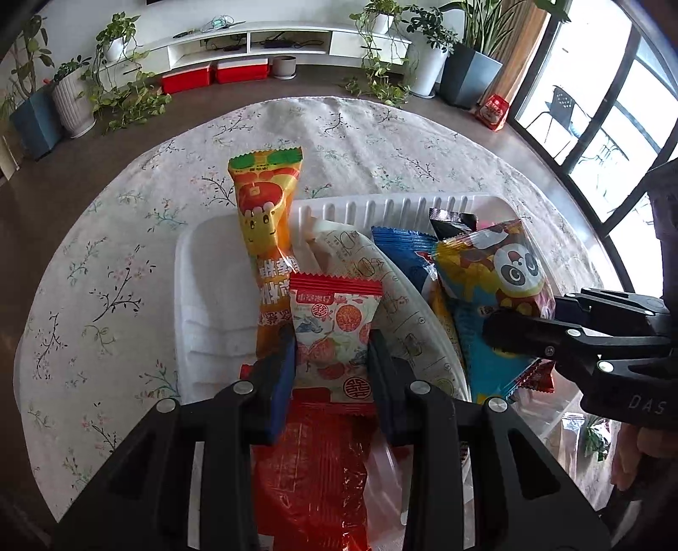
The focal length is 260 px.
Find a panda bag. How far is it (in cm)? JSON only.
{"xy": [487, 288], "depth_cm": 10.8}
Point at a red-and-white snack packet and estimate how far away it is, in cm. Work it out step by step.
Location: (334, 335)
Opposite edges: (330, 401), (336, 276)
Size in pixels = sqrt((336 - 330)^2 + (401 - 276)^2) = 125 px
Physical size ≈ 5.8 cm
Depth = focal length * physical size / size in pixels = 260 * 5.8 / 125 = 12.1 cm
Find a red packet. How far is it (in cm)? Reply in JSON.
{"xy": [313, 470], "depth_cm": 8.2}
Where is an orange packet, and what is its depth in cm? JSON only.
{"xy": [267, 237], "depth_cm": 11.9}
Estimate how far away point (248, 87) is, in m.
1.267
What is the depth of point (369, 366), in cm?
10.6
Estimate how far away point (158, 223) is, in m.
0.172
